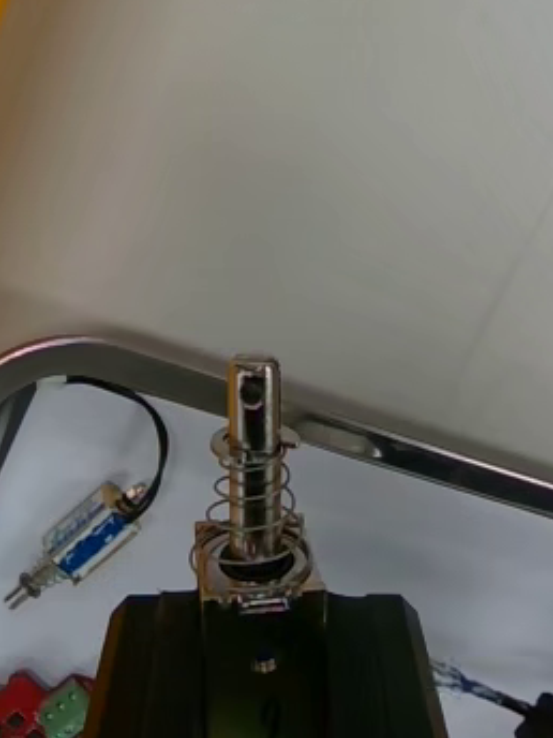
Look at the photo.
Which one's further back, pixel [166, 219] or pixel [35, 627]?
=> Pixel [35, 627].
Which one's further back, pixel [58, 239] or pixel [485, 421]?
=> Pixel [485, 421].
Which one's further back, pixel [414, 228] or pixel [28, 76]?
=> Pixel [414, 228].
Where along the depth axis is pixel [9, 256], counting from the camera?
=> That's 257 millimetres.
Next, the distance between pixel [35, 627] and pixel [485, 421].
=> They're about 179 millimetres apart.
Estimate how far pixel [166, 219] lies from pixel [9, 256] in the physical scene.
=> That's roughly 49 millimetres.
